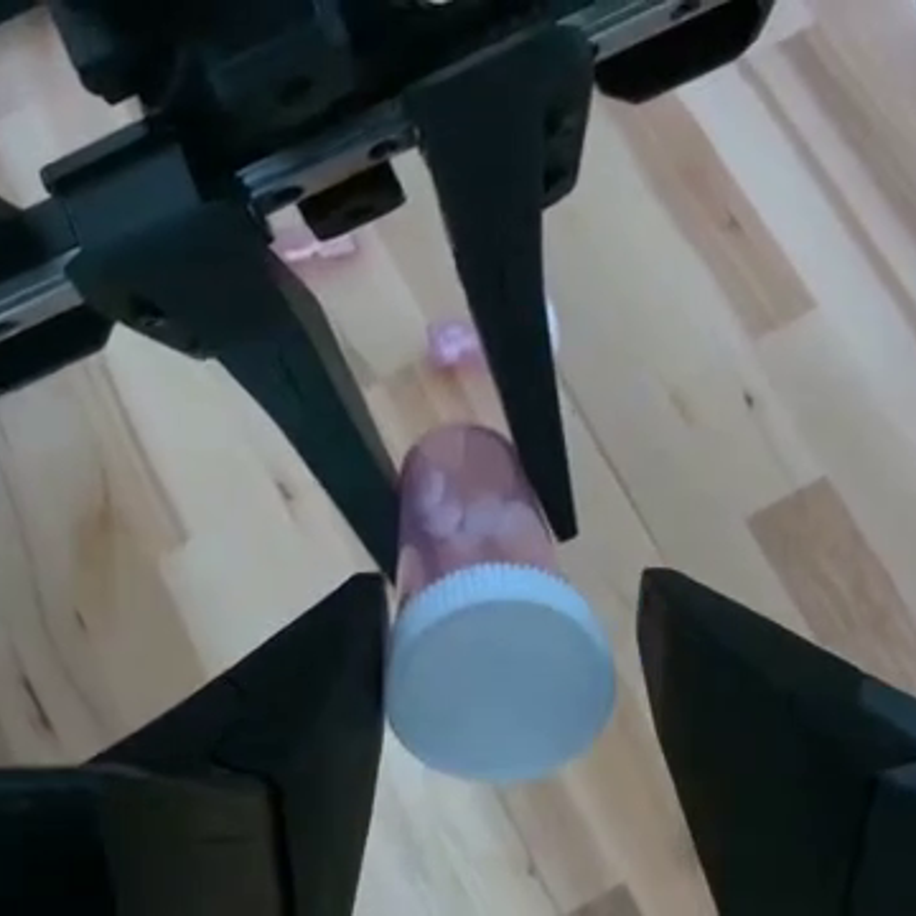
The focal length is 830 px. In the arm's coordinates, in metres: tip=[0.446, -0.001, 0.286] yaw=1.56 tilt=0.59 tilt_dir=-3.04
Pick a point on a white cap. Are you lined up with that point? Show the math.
White cap: at (502, 667)
Where the gripper would land: (514, 609)
Error right in the picture ≈ -0.002 m
Error up in the picture ≈ -0.007 m
Picture right, in the arm's axes = (cos(yaw), sin(yaw)) = (cos(1.56), sin(1.56)) = (0.011, 1.000)
Picture up, in the arm's axes = (-sin(yaw), cos(yaw)) = (-1.000, 0.011)
Move = error right * picture right + error up * picture up = -0.002 * (0.011, 1.000) + (-0.007) * (-1.000, 0.011) = (0.007, -0.002) m
New position = tip + move = (0.446, -0.001) + (0.007, -0.002) = (0.453, -0.003) m
Length of the move = sqrt(0.007^2 + (-0.002)^2) = 0.007 m
Lined up (within 0.02 m)? 0.007 < 0.02, so yes
